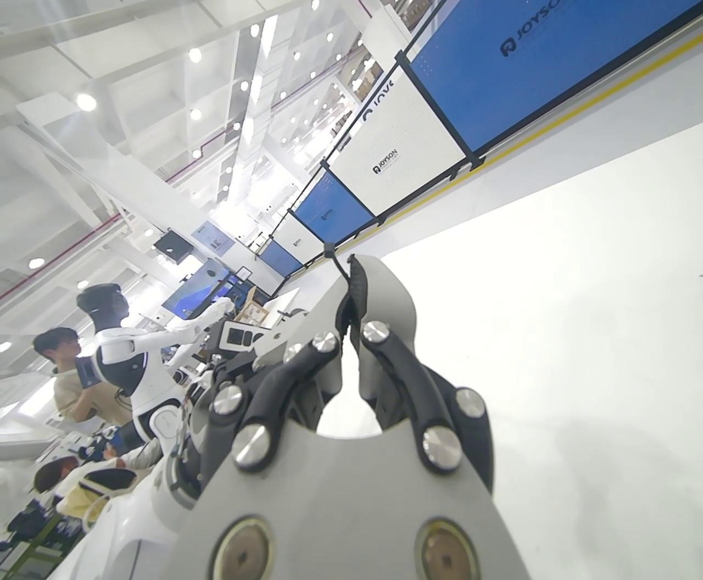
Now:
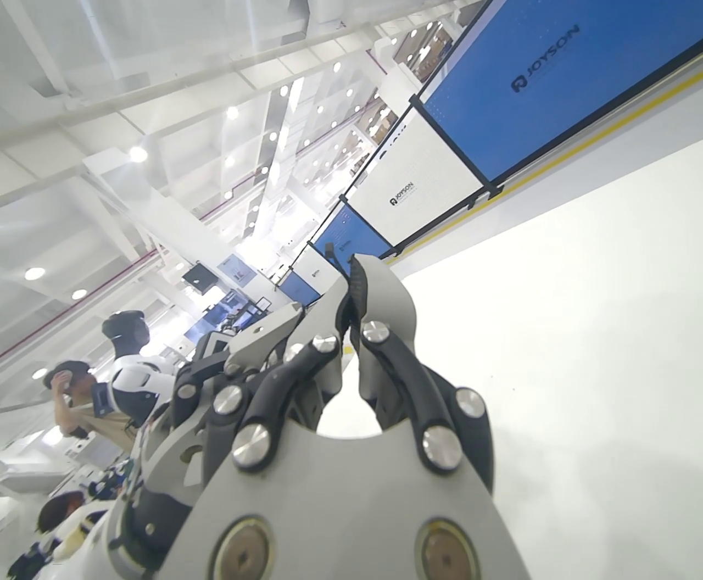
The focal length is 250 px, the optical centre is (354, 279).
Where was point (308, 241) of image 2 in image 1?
[289, 209]
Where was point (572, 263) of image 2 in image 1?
[530, 255]
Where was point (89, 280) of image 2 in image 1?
[46, 247]
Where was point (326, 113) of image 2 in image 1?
[304, 61]
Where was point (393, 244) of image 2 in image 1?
[376, 214]
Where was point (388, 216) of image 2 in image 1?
[371, 184]
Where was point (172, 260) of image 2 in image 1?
[139, 226]
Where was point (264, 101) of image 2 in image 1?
[233, 42]
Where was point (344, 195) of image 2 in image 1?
[325, 161]
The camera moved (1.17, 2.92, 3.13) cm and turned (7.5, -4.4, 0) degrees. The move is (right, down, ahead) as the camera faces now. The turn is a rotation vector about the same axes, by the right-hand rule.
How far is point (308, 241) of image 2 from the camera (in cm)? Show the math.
Same point in image 1: (289, 209)
Lens distortion: small
Without the rotation = (289, 209) rotated by (-7.5, 4.4, 0) degrees = (311, 244)
Disparity in x = 311 − 308 = 3 px, too small to triangulate
Depth by eye ≈ 385.9 cm
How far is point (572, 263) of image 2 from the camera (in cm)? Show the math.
Same point in image 1: (530, 255)
Lens distortion: small
Without the rotation = (530, 255) rotated by (-7.5, 4.4, 0) degrees = (560, 287)
Disparity in y = 287 − 263 = 24 px
Pixels from centre = 287 − 279 = 8 px
Depth = (focal length × move down − pixels from centre × move ahead) ÷ disparity = (250 × 2.92 − 8 × 3.13) ÷ 24 = (730 − 25.04) ÷ 24 = 704.96 ÷ 24 = 29.4 cm
